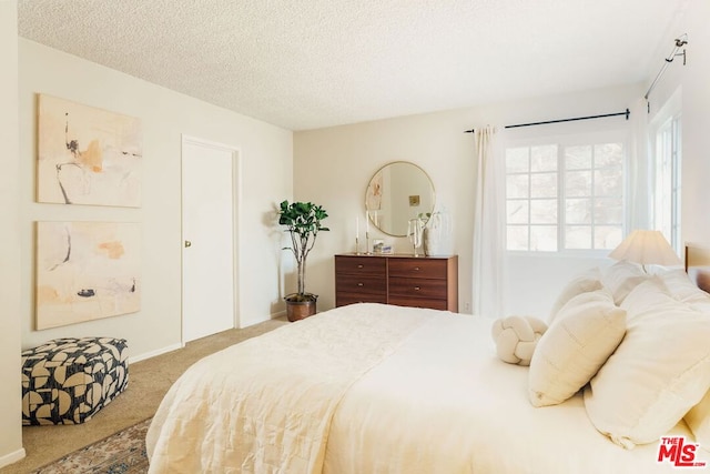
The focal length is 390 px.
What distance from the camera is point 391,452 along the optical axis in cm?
120

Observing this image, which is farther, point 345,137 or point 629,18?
point 345,137

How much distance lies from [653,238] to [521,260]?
6.41 feet

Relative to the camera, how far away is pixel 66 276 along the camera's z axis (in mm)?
2916

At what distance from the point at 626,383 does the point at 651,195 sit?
3045 millimetres

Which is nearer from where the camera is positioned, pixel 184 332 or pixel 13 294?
pixel 13 294

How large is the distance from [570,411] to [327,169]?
4.35 metres

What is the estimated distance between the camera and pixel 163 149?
3.66m

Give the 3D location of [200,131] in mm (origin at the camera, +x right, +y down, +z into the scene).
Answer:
(-1617, -1101, 4031)

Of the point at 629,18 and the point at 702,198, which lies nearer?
the point at 702,198

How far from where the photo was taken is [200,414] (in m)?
1.50

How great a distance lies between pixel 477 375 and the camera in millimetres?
1482

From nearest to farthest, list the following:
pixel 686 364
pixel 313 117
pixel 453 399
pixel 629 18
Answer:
pixel 686 364, pixel 453 399, pixel 629 18, pixel 313 117

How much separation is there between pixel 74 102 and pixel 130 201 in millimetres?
843

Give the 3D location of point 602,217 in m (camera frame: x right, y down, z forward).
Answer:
(2.41, -0.19, 3.75)

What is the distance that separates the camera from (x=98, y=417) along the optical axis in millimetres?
2391

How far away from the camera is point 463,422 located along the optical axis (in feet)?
3.86

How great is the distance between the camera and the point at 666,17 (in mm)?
2438

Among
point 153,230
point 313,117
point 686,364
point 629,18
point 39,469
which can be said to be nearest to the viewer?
point 686,364

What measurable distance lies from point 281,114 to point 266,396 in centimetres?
377

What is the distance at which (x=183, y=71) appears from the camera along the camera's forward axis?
3277 mm

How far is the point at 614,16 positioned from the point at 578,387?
7.86ft

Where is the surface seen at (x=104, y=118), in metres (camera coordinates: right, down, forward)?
(-2.06, -0.98, 3.17)
